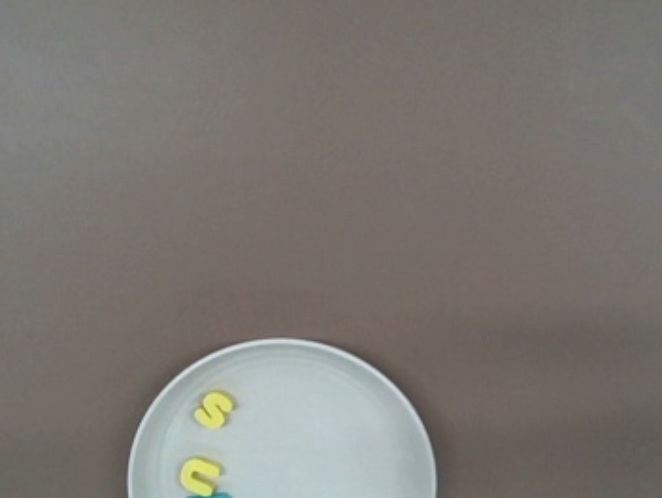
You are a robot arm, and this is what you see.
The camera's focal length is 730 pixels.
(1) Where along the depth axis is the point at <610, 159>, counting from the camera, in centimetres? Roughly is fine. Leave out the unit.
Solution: 46
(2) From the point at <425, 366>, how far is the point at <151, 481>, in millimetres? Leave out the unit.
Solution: 195
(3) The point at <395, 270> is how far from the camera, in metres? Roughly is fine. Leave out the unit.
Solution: 0.47
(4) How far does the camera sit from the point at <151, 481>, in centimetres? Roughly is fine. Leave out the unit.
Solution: 47
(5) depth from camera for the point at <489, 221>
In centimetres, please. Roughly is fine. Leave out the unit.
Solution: 47
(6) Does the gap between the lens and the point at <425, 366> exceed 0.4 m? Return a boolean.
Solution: true
